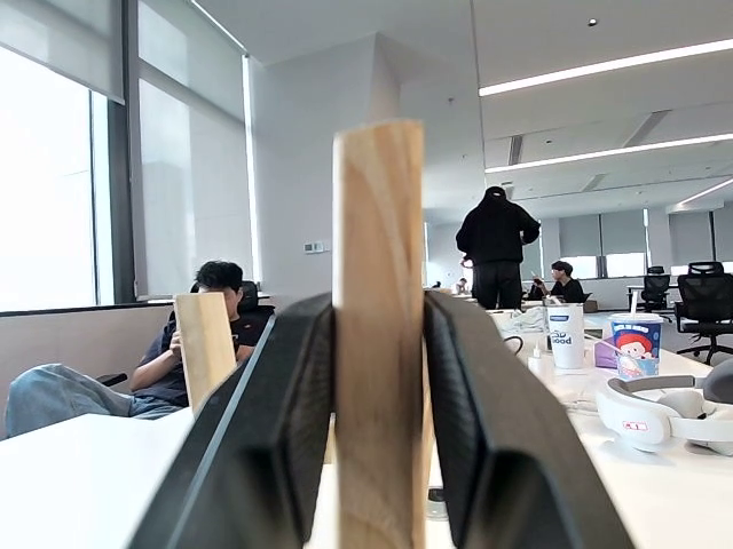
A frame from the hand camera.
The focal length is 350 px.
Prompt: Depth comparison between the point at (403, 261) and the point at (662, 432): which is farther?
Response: Looks like the point at (662, 432).

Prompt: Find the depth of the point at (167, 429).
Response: About 24.8 inches.

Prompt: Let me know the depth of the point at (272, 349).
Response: 2.7 inches, roughly.

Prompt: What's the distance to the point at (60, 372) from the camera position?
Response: The camera is 40.3 inches from the point at (60, 372).

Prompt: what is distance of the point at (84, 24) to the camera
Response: I'd estimate 68.9 inches.

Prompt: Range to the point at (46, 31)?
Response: The camera is 62.1 inches from the point at (46, 31).

